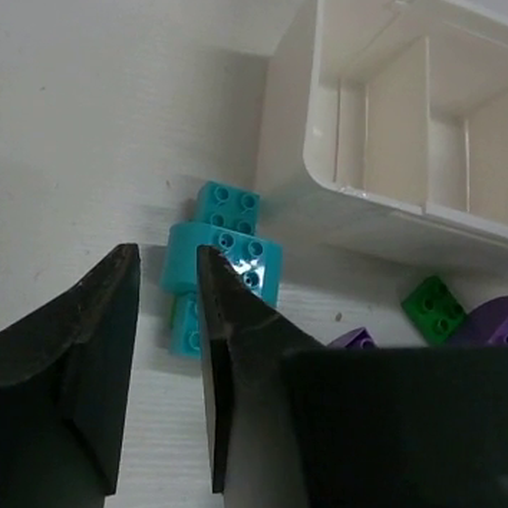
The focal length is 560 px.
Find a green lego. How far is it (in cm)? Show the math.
Position in the image: (431, 307)
Endpoints: (416, 287), (451, 333)
Apparent size = √((451 − 416)² + (333 − 287)²) = 58 px
True size ≈ 3.5 cm
Distance = focal length × true size ÷ apparent size = 560 × 3.5 ÷ 58 = 33.8 cm
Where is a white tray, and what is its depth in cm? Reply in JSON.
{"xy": [444, 137], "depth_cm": 41.2}
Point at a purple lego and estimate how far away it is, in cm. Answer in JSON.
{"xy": [501, 322], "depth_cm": 32.4}
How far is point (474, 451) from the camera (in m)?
0.031
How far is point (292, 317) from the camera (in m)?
0.332
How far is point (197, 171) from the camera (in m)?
0.343
